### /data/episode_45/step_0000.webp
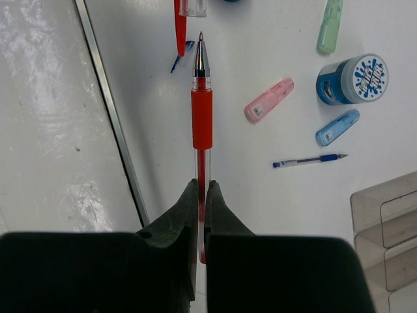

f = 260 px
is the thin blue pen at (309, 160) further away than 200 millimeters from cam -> yes
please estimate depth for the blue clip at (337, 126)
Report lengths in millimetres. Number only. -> 400
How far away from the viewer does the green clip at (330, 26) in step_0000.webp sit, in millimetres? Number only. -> 375
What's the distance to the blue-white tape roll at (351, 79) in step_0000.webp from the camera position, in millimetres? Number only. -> 330
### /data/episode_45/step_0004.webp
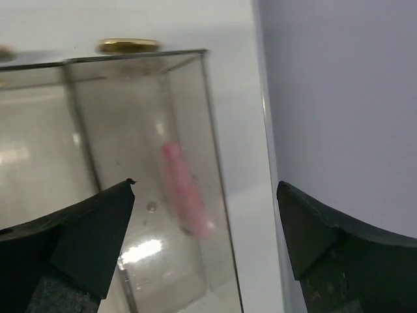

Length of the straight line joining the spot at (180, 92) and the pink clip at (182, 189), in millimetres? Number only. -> 86
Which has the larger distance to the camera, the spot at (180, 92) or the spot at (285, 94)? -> spot at (285, 94)
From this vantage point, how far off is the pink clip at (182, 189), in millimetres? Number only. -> 233
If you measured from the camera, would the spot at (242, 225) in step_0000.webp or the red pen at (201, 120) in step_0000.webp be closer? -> spot at (242, 225) in step_0000.webp
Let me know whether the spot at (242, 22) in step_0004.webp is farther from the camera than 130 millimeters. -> yes
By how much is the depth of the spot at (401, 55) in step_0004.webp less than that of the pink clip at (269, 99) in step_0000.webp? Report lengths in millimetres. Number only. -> 168
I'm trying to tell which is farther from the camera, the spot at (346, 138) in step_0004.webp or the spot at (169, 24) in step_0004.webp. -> spot at (346, 138) in step_0004.webp
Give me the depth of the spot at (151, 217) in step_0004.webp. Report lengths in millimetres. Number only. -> 220
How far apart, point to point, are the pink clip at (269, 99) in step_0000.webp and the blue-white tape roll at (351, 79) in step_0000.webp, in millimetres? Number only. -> 108
